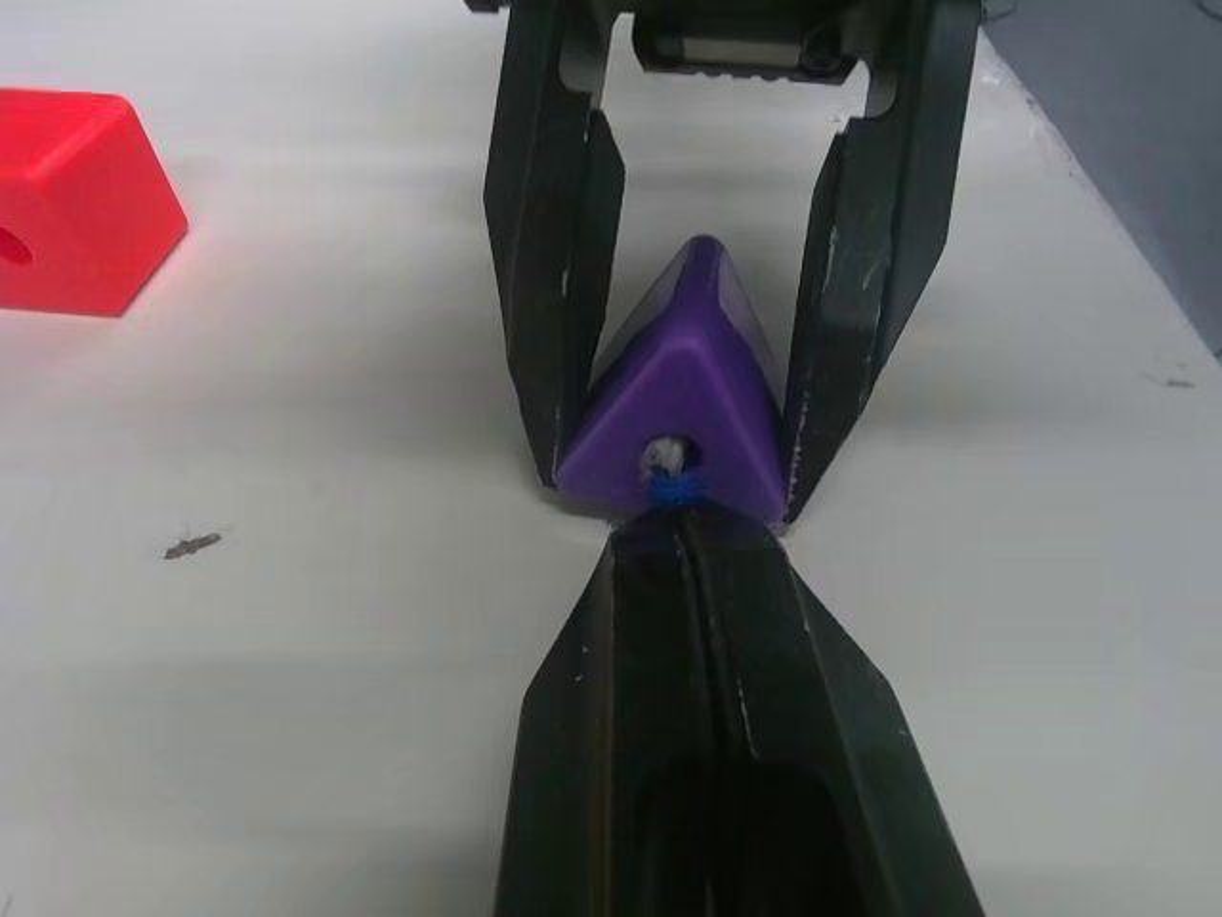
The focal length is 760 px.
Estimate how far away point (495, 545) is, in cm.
10.7
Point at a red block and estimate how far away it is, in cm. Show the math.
Position in the image: (90, 214)
Endpoints: (93, 94), (93, 314)
Span in pixels = 314 − 94 = 220 px
Physical span ≈ 3.8 cm
Depth = focal length × physical span / span in pixels = 760 × 3.8 / 220 = 13.1 cm
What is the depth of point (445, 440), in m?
0.118
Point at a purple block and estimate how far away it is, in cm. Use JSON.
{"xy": [684, 377], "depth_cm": 9.3}
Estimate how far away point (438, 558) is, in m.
0.105
